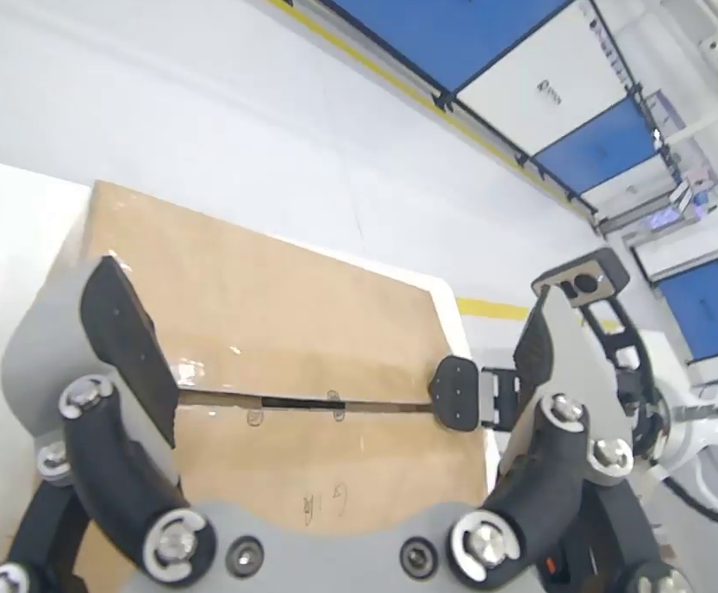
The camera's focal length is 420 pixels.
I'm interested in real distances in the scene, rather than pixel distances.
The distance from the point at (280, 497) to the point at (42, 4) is 151cm.
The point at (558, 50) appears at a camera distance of 280cm.
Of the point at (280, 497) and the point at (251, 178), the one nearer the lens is the point at (280, 497).
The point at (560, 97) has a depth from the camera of 326cm.
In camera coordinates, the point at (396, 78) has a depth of 268cm.
